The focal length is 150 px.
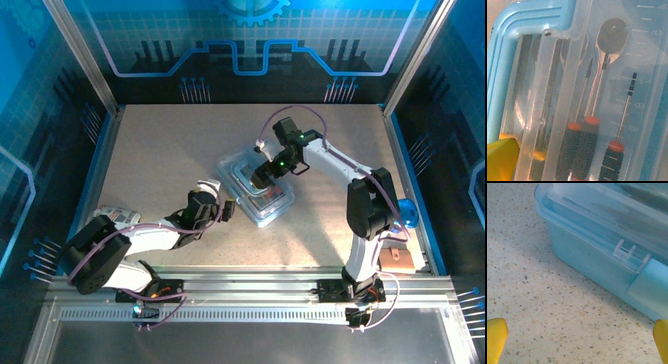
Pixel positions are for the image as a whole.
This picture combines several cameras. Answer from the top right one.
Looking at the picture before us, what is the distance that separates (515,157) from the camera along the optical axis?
9.4 centimetres

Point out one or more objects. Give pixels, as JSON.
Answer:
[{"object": "lid", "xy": [656, 67]}, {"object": "screwdrivers", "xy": [581, 147]}]

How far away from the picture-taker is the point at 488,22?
0.257 meters

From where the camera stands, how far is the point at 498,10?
0.249 meters

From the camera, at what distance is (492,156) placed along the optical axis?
0.075 m
